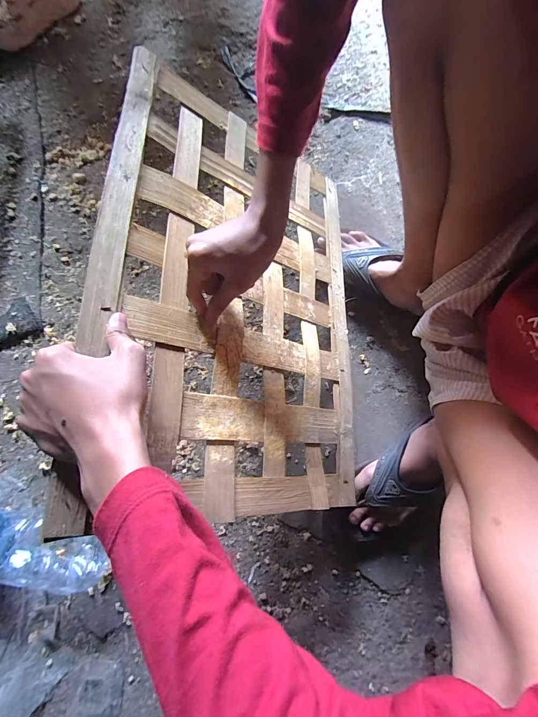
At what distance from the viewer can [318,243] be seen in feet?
1.83

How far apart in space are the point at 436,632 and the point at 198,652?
515 millimetres

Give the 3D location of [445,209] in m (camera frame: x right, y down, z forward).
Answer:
(0.176, -0.148, 0.322)

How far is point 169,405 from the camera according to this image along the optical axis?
0.31m

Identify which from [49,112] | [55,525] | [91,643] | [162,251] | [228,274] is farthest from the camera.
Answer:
[49,112]

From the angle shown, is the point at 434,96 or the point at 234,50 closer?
the point at 434,96

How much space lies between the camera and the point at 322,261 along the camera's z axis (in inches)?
20.30

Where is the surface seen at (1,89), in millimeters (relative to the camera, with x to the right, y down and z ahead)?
(-553, -556, 667)

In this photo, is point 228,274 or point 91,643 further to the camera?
point 91,643

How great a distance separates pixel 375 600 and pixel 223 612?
0.44 m

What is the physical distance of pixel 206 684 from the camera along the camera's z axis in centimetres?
13.8

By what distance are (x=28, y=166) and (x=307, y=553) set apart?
884 millimetres

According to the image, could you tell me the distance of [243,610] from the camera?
167mm

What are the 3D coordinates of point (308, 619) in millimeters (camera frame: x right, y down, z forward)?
(58, 383, 474)

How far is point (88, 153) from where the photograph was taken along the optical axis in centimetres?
65.9

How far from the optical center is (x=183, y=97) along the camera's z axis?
42.3 cm

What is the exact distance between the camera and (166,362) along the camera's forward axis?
0.32 metres

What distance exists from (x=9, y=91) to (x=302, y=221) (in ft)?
2.30

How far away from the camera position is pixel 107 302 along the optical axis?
292mm

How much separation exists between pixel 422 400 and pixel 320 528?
0.27 meters

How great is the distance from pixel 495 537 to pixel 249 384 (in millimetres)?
386

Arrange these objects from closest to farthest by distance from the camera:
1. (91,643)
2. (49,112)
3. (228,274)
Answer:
(228,274) < (91,643) < (49,112)

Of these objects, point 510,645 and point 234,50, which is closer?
point 510,645
